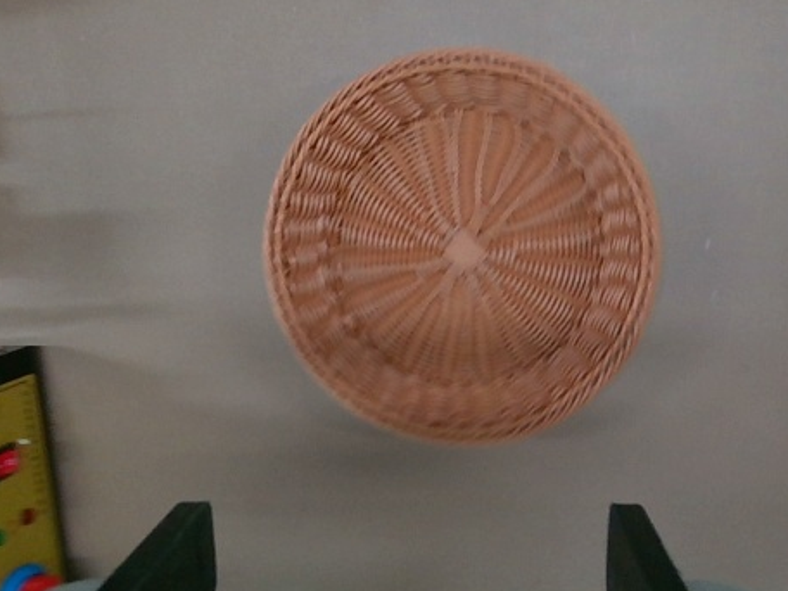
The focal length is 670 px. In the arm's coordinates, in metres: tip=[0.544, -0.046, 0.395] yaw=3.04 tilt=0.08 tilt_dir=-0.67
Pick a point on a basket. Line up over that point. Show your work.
Basket: pixel (463, 247)
Spot straight below the gripper: (480, 306)
Gap right in the picture ≈ -0.013 m
Gap up in the picture ≈ 0.047 m
Picture right, in the arm's axes = (cos(yaw), sin(yaw)) = (cos(3.04), sin(3.04)) = (-0.995, 0.101)
Picture up, in the arm's axes = (-sin(yaw), cos(yaw)) = (-0.101, -0.995)
Move = gap right × picture right + gap up × picture up = -0.013 × (-0.995, 0.101) + 0.047 × (-0.101, -0.995) = (0.008, -0.048) m
New position = tip + move = (0.544, -0.046) + (0.008, -0.048) = (0.552, -0.094) m
Length of the move = √(0.008² + (-0.048)²) = 0.049 m
Lined up to begin with (within 0.02 m)? 0.049 ≥ 0.02, so no
